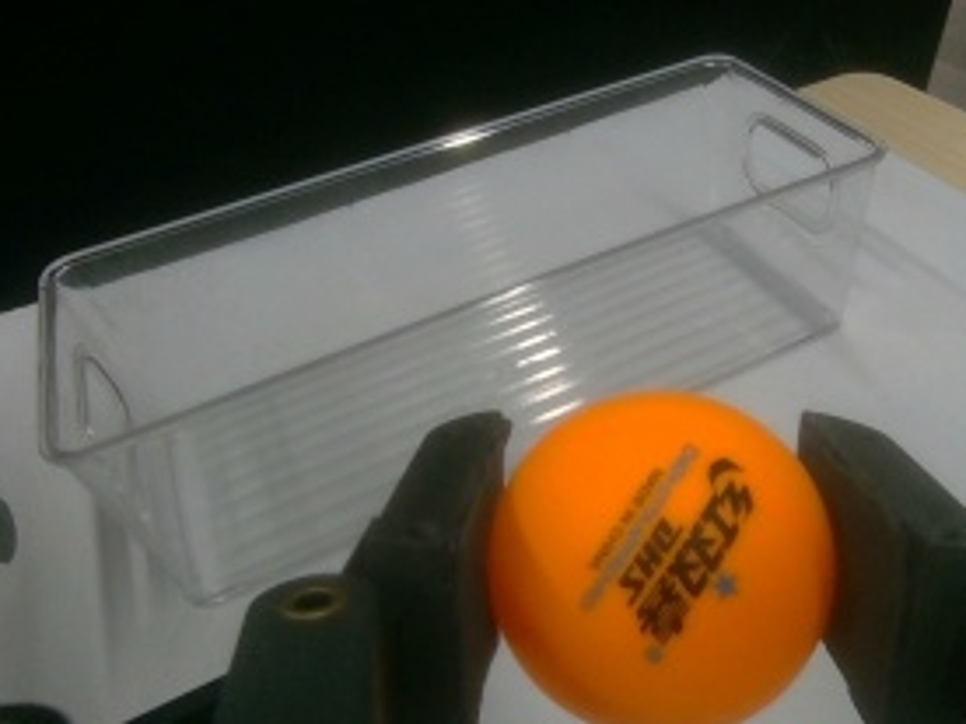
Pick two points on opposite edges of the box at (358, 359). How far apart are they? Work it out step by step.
Actual span ≈ 24.6 cm
Opposite edges: (50, 457), (867, 198)
Span in pixels = √((867 - 50)² + (457 - 198)²) = 857 px
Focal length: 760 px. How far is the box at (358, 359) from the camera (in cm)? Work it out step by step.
Depth = focal length · actual span / span in pixels = 760 · 24.6 / 857 = 21.8 cm
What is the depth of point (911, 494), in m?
0.076
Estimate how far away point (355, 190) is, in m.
0.268
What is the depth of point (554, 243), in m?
0.324
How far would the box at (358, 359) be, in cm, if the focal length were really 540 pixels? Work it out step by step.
Depth = focal length · actual span / span in pixels = 540 · 24.6 / 857 = 15.5 cm
